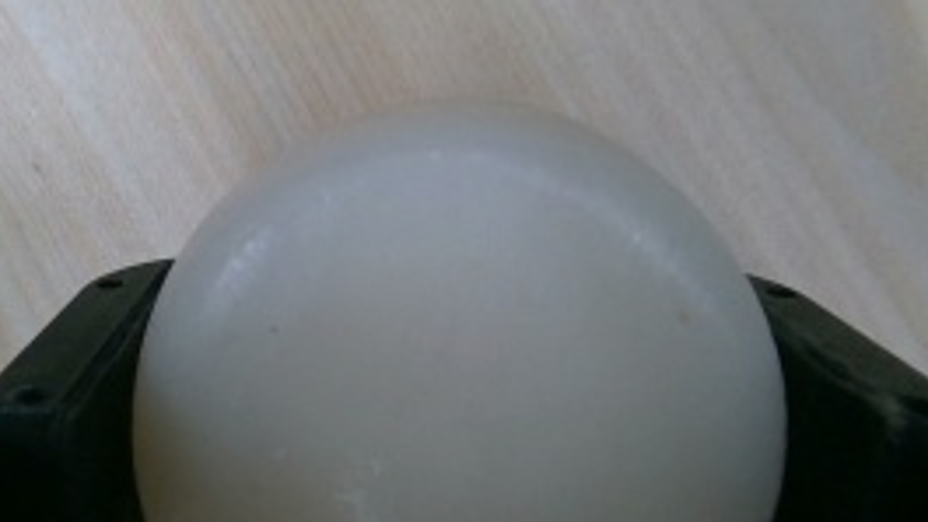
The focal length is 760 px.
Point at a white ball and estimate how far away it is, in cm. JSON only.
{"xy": [464, 404], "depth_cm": 6.9}
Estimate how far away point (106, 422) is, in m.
0.07
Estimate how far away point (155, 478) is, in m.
0.08
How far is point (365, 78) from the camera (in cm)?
14.2
